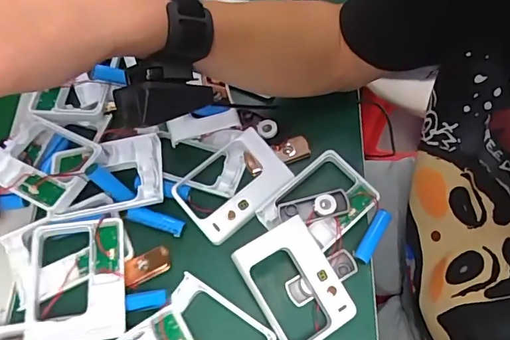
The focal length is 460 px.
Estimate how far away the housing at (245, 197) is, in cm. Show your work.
Edges: (191, 219), (273, 151)
True size ≈ 9.5 cm
Apparent size = √((273 - 191)² + (219 - 151)²) = 107 px
Depth = focal length × true size / apparent size = 460 × 9.5 / 107 = 40.8 cm
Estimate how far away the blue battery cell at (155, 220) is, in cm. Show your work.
Edges: (127, 210), (182, 230)
True size ≈ 5.1 cm
Apparent size = √((182 - 127)² + (230 - 210)²) = 59 px
Depth = focal length × true size / apparent size = 460 × 5.1 / 59 = 39.8 cm
